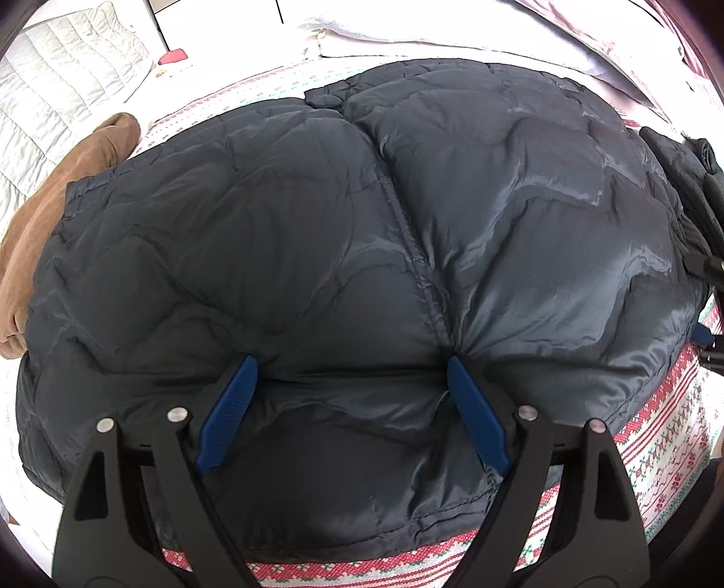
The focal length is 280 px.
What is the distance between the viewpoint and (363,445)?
0.325ft

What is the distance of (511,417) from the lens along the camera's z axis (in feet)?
0.22

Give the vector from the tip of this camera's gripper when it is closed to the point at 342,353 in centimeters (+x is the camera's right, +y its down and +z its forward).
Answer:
(-0.5, -1.0, -2.1)

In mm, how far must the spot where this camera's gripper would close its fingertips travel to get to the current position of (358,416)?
30

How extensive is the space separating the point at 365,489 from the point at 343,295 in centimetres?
8.0

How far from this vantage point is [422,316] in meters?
0.11

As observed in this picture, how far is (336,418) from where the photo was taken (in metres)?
0.10

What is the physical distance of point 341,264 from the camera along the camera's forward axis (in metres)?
0.12

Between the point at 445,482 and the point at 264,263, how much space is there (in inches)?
4.76

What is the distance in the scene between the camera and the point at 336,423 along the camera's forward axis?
0.10 m

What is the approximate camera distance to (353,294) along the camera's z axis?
0.11 m

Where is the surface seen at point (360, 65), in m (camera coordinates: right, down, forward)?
(0.009, -0.325, 0.303)

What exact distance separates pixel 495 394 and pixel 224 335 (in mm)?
110

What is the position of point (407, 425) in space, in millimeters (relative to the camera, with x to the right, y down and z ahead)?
(22, 54, 103)

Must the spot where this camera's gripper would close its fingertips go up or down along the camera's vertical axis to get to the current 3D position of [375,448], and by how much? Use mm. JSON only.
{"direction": "down", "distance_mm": 27}

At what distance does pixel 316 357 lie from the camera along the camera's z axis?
110 mm

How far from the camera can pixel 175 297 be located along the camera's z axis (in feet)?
0.39

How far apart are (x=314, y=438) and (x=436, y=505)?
0.06m

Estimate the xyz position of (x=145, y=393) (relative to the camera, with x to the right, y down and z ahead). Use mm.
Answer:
(-101, 49, 101)

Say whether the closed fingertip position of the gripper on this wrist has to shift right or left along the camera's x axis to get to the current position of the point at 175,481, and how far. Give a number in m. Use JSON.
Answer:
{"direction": "left", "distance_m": 0.040}

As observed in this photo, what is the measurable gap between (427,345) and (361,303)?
3.2cm

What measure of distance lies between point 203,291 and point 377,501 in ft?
0.39
